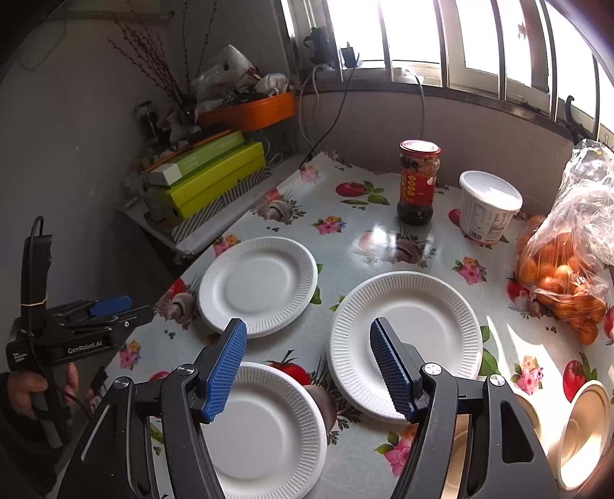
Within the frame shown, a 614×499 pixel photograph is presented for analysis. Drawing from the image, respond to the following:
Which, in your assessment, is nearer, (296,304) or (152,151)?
(296,304)

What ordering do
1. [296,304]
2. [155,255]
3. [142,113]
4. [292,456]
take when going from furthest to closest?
[155,255]
[142,113]
[296,304]
[292,456]

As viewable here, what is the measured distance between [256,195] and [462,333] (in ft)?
1.696

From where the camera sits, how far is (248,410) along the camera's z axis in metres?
0.203

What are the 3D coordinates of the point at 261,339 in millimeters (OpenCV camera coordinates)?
(-55, 96, 273)

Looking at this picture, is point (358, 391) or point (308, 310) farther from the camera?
point (308, 310)

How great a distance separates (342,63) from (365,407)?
2.385 ft

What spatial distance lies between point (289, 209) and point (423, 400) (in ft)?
1.418

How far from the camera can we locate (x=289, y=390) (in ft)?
0.692

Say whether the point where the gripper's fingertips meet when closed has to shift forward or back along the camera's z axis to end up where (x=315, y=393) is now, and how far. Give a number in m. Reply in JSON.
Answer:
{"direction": "forward", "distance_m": 0.087}

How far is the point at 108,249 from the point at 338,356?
1097 mm

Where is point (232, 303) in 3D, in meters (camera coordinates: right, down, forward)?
(-0.104, 0.059, 0.315)

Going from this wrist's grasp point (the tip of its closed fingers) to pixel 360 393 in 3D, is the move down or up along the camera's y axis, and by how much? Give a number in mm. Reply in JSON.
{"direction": "down", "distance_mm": 93}

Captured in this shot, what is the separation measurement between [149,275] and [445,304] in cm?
123.3

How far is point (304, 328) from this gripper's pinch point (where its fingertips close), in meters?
0.153

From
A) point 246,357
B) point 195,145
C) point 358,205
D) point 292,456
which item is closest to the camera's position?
point 292,456

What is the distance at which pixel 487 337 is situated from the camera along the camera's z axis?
0.211m

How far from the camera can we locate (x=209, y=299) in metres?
0.315

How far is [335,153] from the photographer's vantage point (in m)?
0.566

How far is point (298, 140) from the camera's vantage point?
0.679m

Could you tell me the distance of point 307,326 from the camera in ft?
0.911

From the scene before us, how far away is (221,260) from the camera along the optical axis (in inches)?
14.30

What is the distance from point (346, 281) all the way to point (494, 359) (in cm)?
22.3

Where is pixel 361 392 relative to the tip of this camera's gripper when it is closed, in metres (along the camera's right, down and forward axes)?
(0.053, 0.092, 0.072)

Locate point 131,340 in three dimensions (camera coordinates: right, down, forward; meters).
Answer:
(-0.285, 0.130, 0.290)

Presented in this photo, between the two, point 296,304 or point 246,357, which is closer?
point 246,357

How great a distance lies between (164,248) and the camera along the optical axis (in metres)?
0.933
